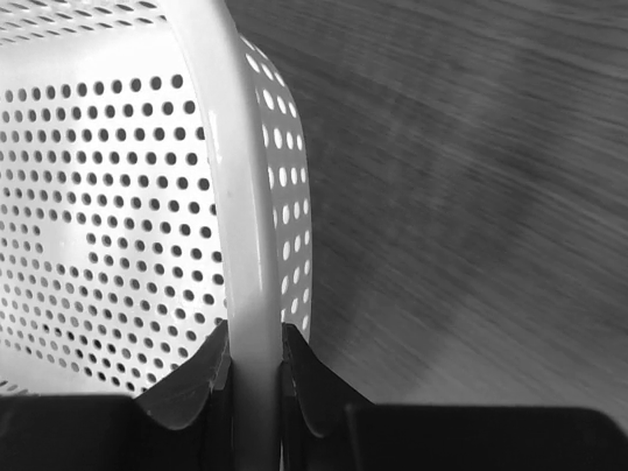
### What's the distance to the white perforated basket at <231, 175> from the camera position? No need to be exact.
~98 mm

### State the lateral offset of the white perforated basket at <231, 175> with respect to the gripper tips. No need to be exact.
5 mm to the left

